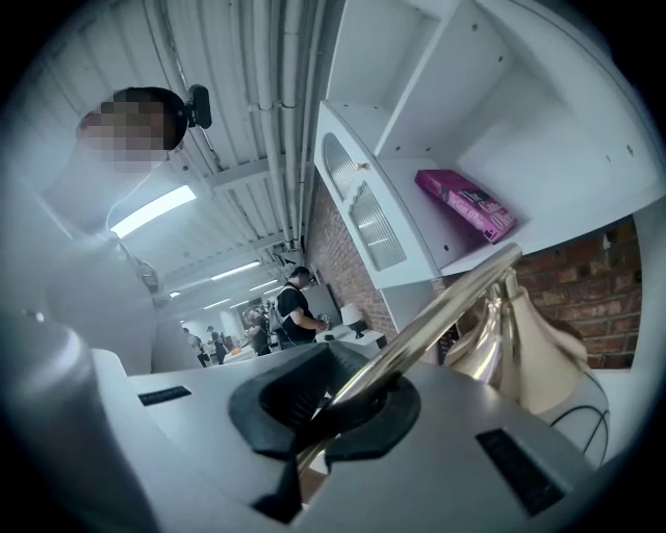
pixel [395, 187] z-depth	0.34 m
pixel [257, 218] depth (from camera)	2.64 m
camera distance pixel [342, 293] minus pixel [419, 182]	1.91 m
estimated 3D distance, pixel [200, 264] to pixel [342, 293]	3.11 m
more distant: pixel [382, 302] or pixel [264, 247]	pixel [264, 247]
